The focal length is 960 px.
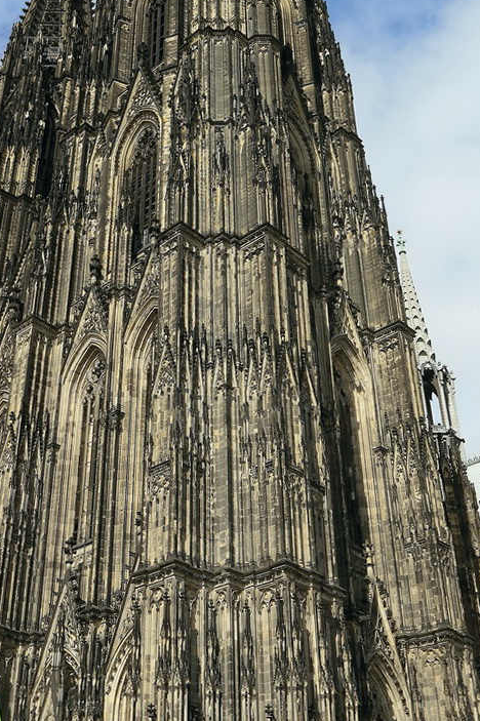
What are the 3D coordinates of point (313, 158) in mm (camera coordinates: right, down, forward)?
(2752, -7601, 36070)

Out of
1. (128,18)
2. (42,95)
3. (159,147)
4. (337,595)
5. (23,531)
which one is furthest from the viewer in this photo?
(42,95)

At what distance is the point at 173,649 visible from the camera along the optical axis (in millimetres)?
20180

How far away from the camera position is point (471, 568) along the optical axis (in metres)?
34.7

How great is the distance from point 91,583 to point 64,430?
19.5 ft

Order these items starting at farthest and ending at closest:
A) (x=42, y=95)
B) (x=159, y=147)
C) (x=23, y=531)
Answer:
1. (x=42, y=95)
2. (x=159, y=147)
3. (x=23, y=531)

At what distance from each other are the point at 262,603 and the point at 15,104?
1260 inches

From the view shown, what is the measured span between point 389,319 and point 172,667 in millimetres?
15142

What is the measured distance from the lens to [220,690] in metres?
20.1

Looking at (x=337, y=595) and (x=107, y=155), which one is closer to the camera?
(x=337, y=595)

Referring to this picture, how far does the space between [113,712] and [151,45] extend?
25834 mm

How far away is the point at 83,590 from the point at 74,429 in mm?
5735

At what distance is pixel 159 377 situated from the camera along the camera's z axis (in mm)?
24098

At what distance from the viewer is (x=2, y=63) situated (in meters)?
50.0

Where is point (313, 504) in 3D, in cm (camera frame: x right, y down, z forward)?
(172, 338, 2287)

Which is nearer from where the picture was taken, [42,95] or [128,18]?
[128,18]

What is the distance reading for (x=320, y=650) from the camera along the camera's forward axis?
20.8 meters

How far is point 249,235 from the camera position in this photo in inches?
1042

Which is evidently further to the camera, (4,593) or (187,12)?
(187,12)

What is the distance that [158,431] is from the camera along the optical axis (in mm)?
23422

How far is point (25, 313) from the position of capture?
32153 mm

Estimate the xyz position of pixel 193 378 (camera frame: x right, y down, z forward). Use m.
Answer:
(-1.17, 0.46, 24.00)

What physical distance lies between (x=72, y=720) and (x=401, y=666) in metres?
8.51
